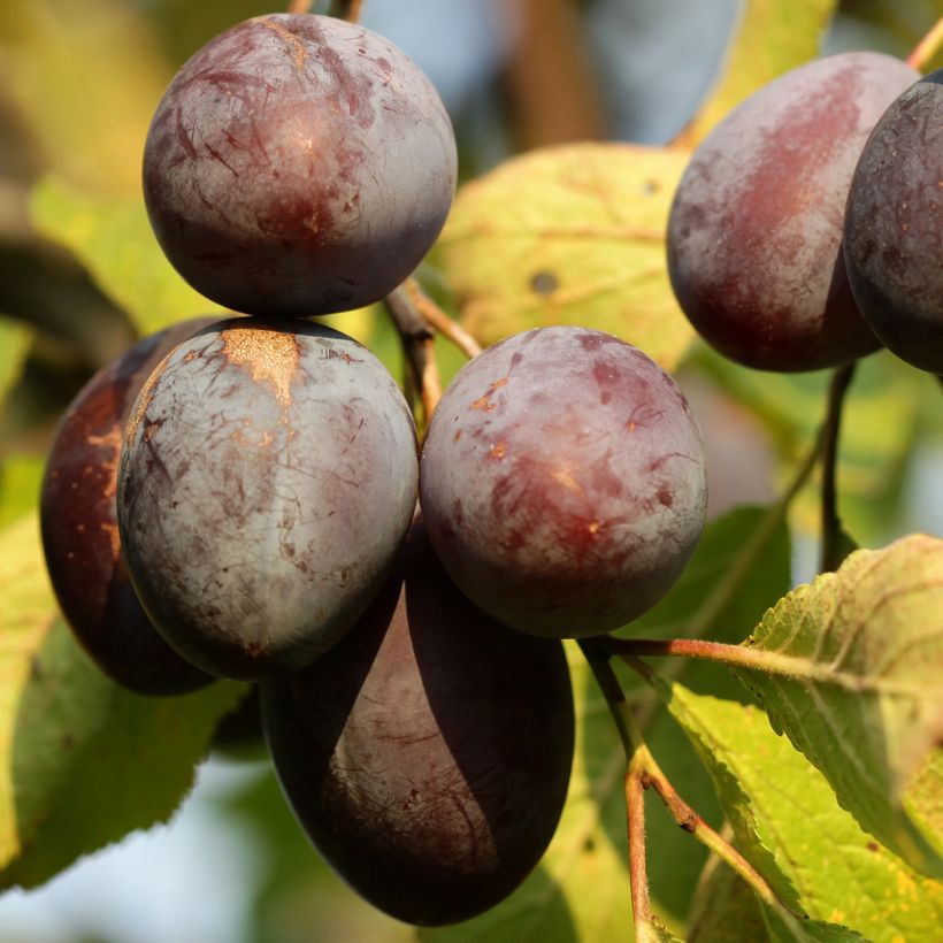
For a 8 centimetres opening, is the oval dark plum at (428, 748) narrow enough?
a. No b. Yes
b
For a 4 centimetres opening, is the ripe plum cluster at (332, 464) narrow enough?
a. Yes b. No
b
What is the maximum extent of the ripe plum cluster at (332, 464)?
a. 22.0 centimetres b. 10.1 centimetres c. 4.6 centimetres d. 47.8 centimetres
b
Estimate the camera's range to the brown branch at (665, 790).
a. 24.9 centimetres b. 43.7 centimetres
a
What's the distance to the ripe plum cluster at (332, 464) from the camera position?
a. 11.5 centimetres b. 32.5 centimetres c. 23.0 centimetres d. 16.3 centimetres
c
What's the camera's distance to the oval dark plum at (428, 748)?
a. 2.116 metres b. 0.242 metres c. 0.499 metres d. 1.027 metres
b
